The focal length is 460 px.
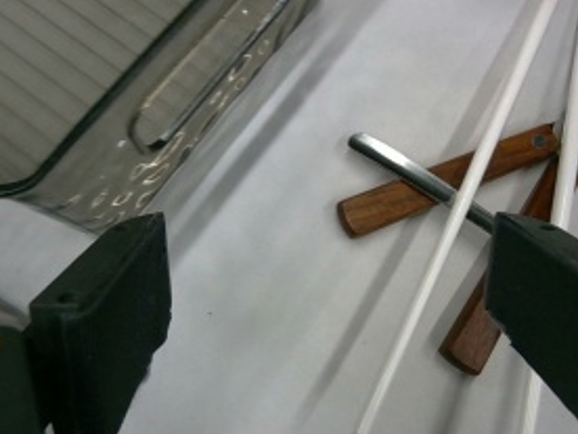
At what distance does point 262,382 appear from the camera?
0.567 ft

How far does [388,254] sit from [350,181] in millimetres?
34

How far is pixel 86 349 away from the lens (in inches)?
2.47

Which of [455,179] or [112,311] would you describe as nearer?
[112,311]

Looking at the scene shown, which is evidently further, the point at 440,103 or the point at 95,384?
the point at 440,103

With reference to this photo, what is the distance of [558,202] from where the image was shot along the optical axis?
176 millimetres

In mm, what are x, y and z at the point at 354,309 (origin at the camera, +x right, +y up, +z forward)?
(26, -36, 180)

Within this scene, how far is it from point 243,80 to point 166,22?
0.050 meters

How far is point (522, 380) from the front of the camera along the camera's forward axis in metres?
0.177

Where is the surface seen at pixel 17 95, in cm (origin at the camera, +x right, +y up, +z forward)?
(-11.5, 5.2, 19.1)

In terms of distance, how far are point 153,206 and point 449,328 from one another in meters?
0.128

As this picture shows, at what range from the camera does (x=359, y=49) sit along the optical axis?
0.205 m

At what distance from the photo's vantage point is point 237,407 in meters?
0.171

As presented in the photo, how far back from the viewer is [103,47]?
0.650ft

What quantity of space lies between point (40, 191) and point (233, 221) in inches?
3.29

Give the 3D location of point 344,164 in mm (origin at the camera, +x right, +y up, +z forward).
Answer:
(24, 22, 193)

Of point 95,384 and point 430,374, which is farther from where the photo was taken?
point 430,374

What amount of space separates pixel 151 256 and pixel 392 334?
0.398 ft

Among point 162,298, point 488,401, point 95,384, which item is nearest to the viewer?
point 95,384

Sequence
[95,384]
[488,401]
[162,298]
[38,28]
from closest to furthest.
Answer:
[95,384] → [162,298] → [488,401] → [38,28]

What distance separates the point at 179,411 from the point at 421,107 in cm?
15.9

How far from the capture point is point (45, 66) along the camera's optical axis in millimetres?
195

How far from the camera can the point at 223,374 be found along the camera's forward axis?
0.567 ft
